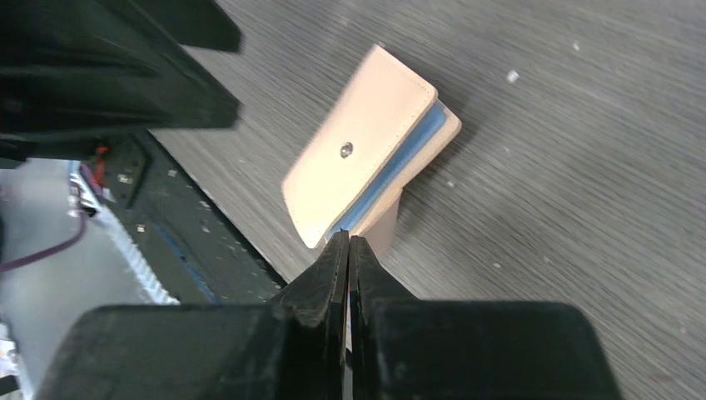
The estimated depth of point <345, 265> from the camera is 11 centimeters.
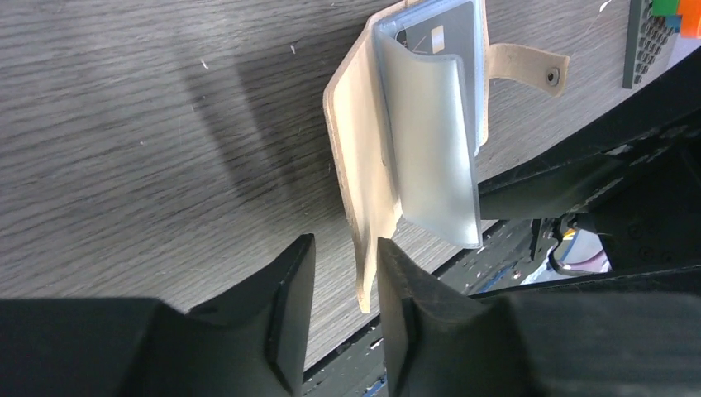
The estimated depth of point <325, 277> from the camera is 19 centimeters.
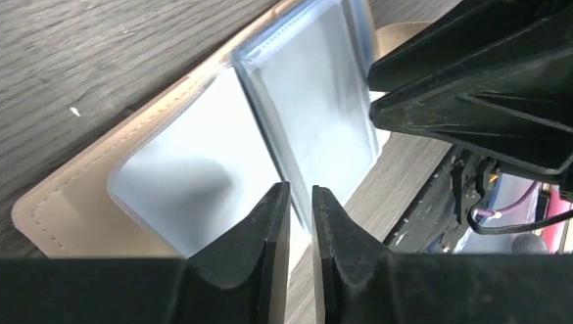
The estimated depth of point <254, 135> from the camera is 15 centimeters.
